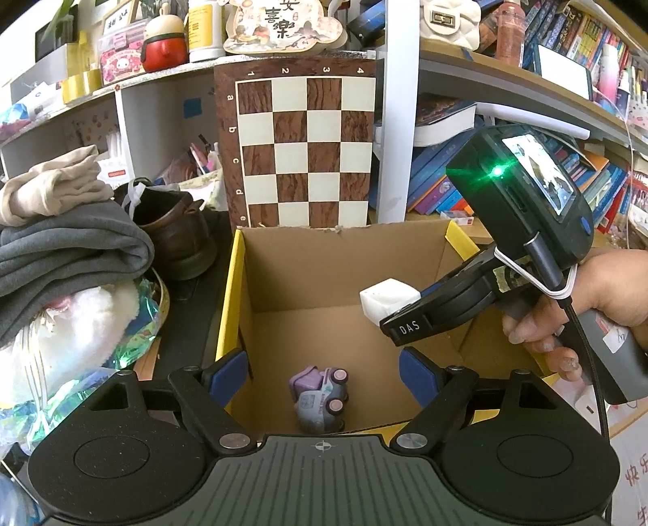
- Compute the depth of point 519,80 in camera coordinates. Use millimeters.
- Approx. 328 mm.
- How far apart are point 488,200 and point 271,465 in real space, point to point? Use millimeters.
- Approx. 128 mm.
- Which of these two is further from the camera: point 153,58, point 488,200?
- Point 153,58.
